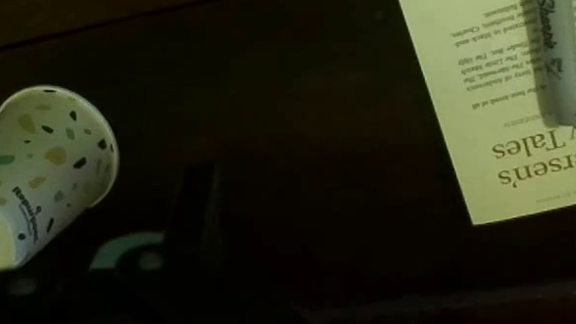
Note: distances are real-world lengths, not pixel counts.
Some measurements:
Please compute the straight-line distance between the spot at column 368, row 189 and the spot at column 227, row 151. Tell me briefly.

Best guess: 93 mm.

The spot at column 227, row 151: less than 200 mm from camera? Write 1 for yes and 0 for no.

0

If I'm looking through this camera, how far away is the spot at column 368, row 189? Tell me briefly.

Around 455 mm.

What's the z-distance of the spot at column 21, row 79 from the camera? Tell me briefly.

Close to 461 mm.

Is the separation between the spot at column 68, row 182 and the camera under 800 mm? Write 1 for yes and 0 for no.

1

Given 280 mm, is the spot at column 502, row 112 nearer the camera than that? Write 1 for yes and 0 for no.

0

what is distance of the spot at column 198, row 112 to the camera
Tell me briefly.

Roughly 451 mm.

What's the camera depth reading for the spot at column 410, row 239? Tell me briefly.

About 467 mm from the camera.

